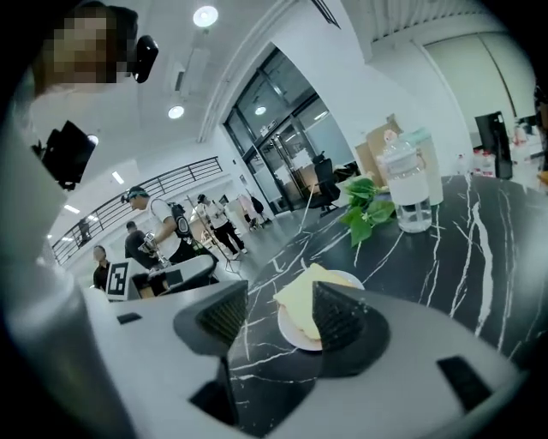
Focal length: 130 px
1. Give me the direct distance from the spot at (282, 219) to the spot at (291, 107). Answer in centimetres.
~337 cm
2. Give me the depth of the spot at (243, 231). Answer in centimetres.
~498 cm
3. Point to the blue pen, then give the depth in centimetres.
I don't see any blue pen in this image.
